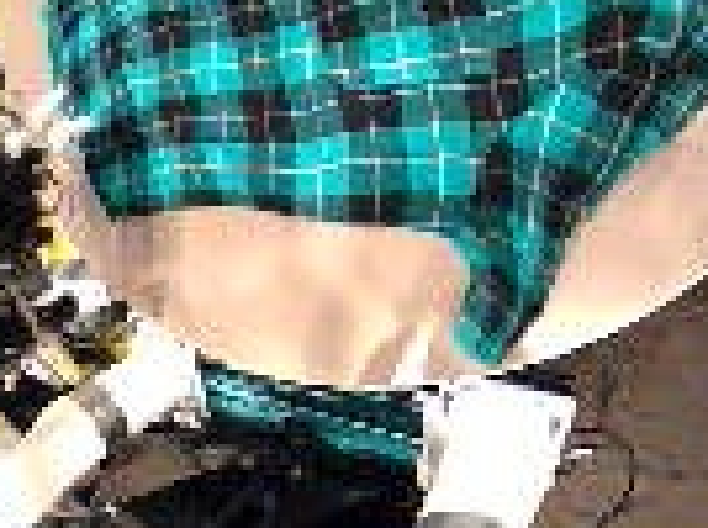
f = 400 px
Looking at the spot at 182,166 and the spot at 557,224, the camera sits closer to the spot at 557,224.
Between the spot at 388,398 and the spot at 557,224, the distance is 11 in.
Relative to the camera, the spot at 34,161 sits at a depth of 10 in.
